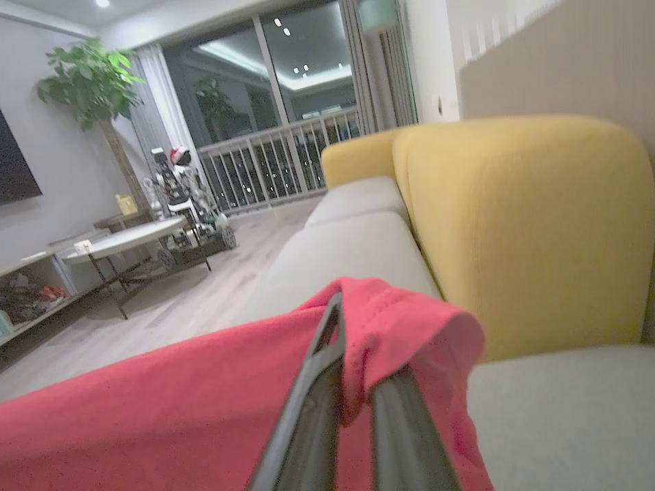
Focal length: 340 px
Question: What's the camera depth reading for pixel (310, 89)?
[A] 15.30 m [B] 6.14 m [C] 9.70 m [D] 3.89 m
Answer: D

Question: For my depth test, please say which of pixel (578, 272) and pixel (40, 256) is the farther object.
[A] pixel (40, 256) [B] pixel (578, 272)
Answer: A

Question: Distance to pixel (182, 149) exceeds distance to pixel (424, 72) by how much?
[A] 1.25 m [B] 2.20 m
Answer: A

Question: How far is pixel (182, 149) from the low round table @ (125, 239)?
[A] 1.87 m [B] 1.30 m
Answer: A

Question: Tell me the distance between the camera and the low round table @ (125, 239).
[A] 4.87 m [B] 7.20 m [C] 3.30 m [D] 2.23 m
Answer: D

Question: Please tell me the depth of pixel (402, 65) as seen from the camera.
[A] 3.41 m [B] 1.58 m
Answer: A

Question: I'd like the distance from the camera to pixel (159, 209).
[A] 5.34 m [B] 3.03 m
Answer: B

